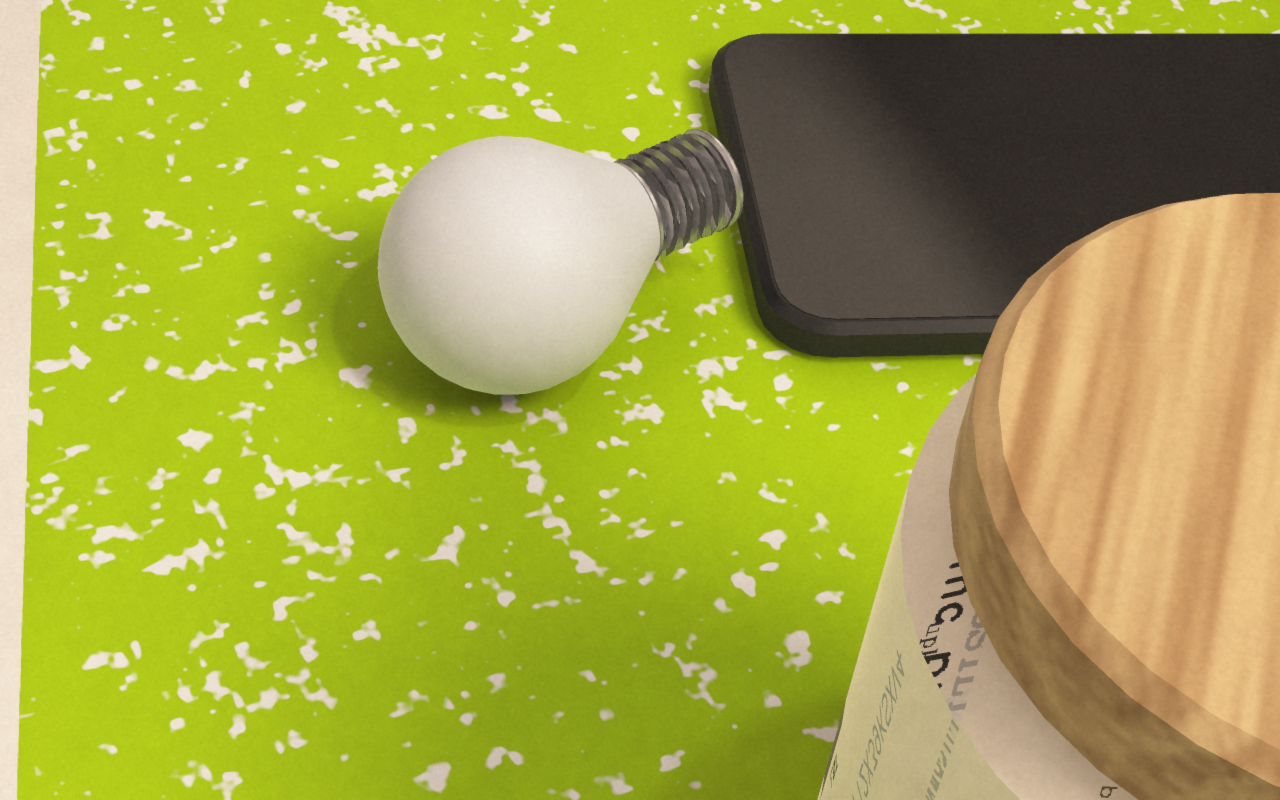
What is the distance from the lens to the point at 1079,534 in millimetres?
207

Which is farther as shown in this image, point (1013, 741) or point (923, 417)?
point (923, 417)

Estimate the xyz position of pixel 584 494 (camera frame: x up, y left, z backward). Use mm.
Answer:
(-14, 8, -351)

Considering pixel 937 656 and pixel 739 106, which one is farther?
pixel 739 106

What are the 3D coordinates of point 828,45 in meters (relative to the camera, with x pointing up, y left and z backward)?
(0.063, -0.033, -0.417)

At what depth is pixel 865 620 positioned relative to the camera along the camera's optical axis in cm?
34.1

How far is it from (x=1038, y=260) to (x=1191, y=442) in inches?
6.72

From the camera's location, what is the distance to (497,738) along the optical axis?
320mm

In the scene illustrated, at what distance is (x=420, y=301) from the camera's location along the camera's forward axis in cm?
34.0

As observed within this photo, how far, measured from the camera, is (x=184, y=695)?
0.320 metres

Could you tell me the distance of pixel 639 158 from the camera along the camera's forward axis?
36.5cm

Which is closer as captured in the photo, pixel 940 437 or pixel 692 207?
pixel 940 437

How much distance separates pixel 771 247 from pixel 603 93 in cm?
5.3

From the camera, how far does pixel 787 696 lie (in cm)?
33.0

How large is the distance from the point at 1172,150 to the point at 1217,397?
0.639ft

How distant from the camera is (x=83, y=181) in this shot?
1.266ft

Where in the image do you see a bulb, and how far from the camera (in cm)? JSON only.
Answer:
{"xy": [540, 251], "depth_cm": 33.6}

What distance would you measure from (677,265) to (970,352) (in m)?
0.050
